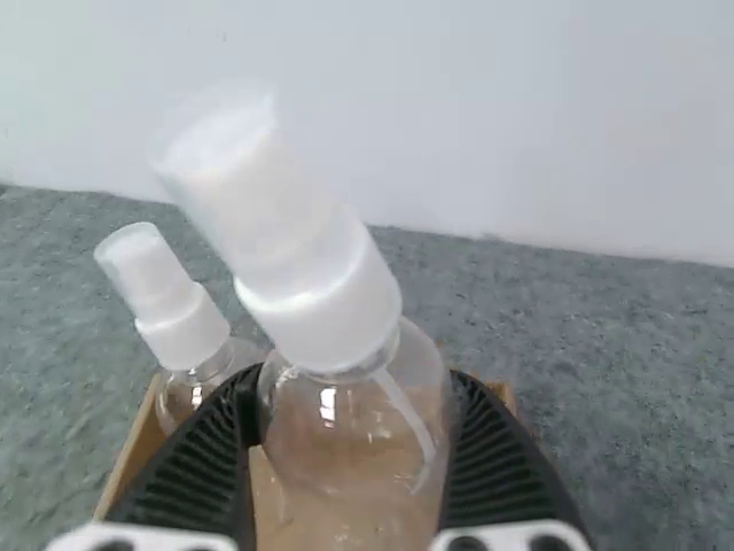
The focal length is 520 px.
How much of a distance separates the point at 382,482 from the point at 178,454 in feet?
0.140

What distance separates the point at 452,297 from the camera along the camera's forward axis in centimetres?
38.2

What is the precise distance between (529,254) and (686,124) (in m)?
0.134

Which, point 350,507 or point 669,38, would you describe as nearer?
point 350,507

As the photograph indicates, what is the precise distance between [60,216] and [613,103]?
443 millimetres

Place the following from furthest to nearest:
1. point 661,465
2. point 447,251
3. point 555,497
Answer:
point 447,251, point 661,465, point 555,497

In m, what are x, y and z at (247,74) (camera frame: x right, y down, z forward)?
(-0.094, -0.146, 0.375)

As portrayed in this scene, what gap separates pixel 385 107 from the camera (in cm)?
37.0

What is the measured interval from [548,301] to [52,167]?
0.460 m

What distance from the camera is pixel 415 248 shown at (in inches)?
16.33

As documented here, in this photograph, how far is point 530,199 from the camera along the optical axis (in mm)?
396

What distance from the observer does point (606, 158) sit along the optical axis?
357 mm

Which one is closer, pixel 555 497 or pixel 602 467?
pixel 555 497

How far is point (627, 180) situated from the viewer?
36.5 centimetres

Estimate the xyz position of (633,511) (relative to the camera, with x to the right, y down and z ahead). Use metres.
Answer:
(0.135, 0.123, 0.273)

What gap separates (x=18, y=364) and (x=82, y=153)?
20.8 cm

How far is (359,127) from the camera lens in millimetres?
386

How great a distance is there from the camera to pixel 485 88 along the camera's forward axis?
0.344 m

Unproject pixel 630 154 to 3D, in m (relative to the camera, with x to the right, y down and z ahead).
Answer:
(0.170, -0.082, 0.349)

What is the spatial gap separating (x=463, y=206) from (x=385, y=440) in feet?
1.071

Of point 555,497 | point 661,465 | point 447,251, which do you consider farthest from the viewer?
point 447,251

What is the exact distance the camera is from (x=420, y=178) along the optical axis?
40.6cm
